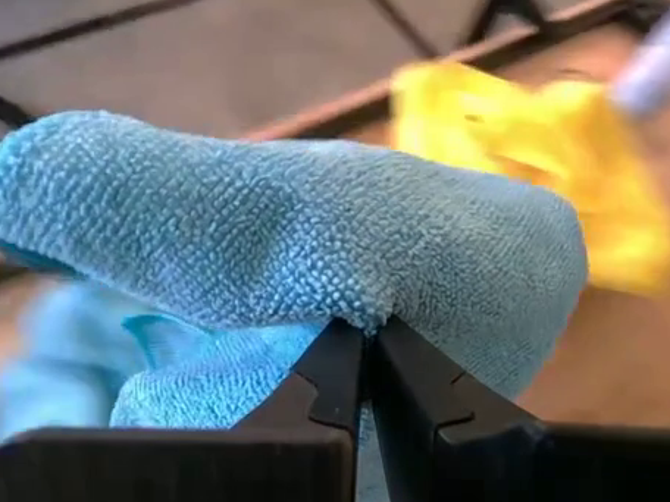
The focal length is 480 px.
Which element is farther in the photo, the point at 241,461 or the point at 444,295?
the point at 444,295

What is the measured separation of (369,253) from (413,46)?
6.142ft

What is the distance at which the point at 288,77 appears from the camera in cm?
165.0

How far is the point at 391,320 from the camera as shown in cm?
9.9

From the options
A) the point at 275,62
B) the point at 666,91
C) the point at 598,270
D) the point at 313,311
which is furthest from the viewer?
the point at 275,62

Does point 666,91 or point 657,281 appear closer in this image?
point 657,281

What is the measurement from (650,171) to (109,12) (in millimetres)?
1811

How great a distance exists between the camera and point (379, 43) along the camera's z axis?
5.823 feet

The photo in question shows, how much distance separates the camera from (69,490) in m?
0.035

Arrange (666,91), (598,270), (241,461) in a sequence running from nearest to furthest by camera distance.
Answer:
(241,461), (598,270), (666,91)

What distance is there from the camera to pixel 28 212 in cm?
9.4

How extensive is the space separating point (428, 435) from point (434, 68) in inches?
13.11

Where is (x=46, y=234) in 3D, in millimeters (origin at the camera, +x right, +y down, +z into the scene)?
(-59, -3, 95)

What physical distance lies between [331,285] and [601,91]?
1.047ft

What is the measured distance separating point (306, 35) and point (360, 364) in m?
1.854

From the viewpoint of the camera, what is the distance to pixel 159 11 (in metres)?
1.714

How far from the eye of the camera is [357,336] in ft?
0.293

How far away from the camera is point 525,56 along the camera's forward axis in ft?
1.863

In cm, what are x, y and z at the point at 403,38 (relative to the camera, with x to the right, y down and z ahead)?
(25.6, -79.9, 179.7)

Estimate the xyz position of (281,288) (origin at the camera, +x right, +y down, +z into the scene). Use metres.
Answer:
(-0.012, 0.008, 0.102)

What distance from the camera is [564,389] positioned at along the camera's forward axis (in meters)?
0.398

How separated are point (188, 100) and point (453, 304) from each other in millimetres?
1608

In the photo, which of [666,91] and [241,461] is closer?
[241,461]
